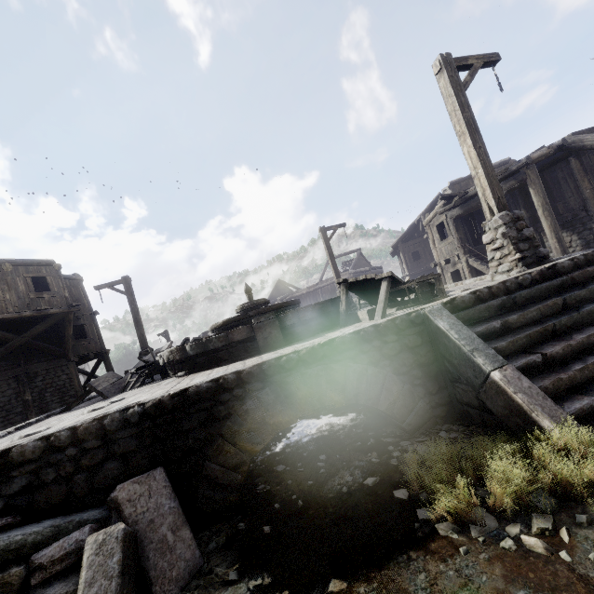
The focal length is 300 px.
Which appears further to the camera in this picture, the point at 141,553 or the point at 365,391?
the point at 365,391

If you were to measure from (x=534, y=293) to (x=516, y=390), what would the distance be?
210 cm

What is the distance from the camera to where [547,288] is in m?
4.62

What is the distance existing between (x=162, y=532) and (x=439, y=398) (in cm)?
372

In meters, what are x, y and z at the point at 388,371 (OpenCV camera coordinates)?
(1.29, 1.04, 4.17)

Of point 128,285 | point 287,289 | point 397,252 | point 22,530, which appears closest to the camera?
point 22,530

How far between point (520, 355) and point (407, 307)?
2474 mm

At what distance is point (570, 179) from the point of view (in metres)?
12.2

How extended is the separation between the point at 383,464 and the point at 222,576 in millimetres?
2054

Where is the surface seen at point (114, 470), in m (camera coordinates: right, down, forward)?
(-2.12, 2.02, 3.45)

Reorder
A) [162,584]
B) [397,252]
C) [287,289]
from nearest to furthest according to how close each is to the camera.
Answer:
[162,584], [397,252], [287,289]

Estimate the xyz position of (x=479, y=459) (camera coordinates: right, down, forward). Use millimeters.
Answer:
(1790, 1592, 2909)

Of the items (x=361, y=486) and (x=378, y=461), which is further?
(x=378, y=461)

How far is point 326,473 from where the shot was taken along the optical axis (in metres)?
3.87

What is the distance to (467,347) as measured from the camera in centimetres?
376

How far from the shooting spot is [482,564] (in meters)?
2.08

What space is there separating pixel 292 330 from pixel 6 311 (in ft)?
54.5

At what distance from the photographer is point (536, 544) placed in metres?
2.07

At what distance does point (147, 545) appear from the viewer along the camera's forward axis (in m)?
2.79

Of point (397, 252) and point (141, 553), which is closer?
point (141, 553)

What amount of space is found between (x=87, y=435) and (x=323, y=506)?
2809 millimetres

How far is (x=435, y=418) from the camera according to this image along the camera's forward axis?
4.20m

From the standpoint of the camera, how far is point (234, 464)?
367 centimetres
